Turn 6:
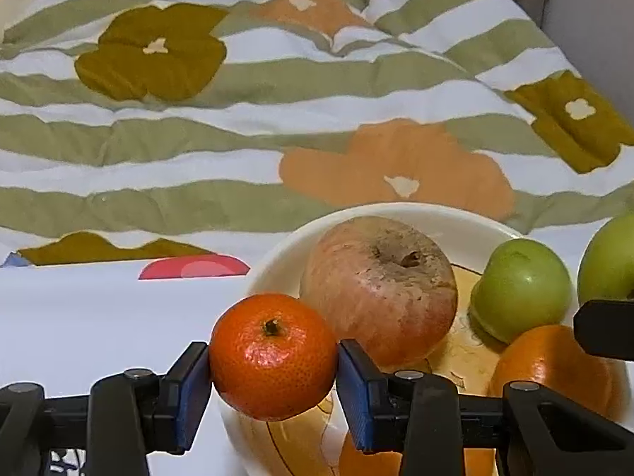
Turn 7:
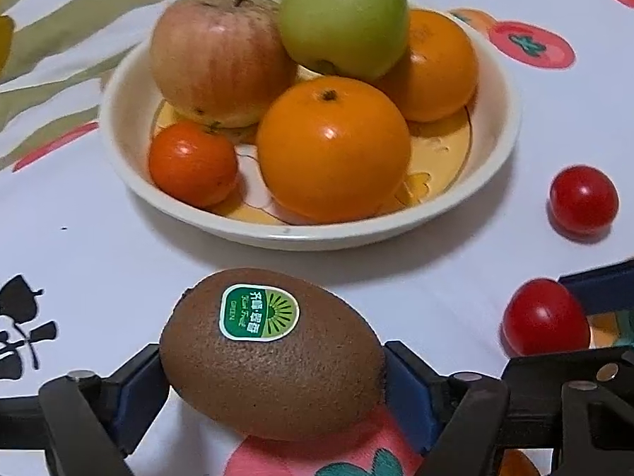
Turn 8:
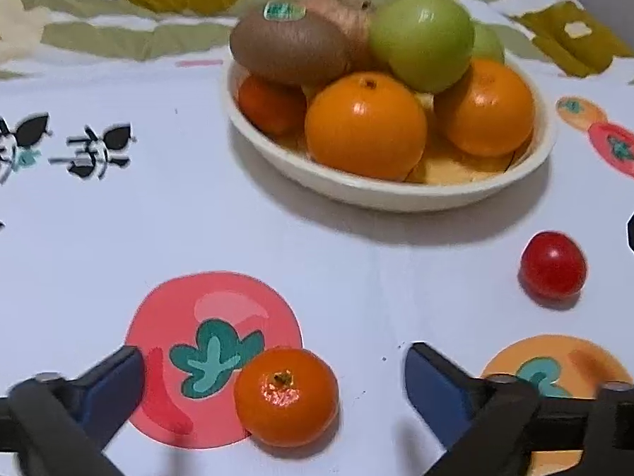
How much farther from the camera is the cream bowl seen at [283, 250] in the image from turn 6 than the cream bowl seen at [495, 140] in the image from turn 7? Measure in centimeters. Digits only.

5.3

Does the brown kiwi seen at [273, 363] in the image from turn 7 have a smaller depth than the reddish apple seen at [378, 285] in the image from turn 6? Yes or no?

yes

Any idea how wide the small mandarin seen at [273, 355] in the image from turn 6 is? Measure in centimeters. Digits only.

3.5

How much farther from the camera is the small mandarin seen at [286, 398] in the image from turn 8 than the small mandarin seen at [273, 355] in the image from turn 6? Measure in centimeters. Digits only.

4.0

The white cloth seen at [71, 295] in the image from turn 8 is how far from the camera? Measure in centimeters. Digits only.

23.7

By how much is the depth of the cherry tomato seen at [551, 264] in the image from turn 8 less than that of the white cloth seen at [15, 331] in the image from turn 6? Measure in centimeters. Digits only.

5.2

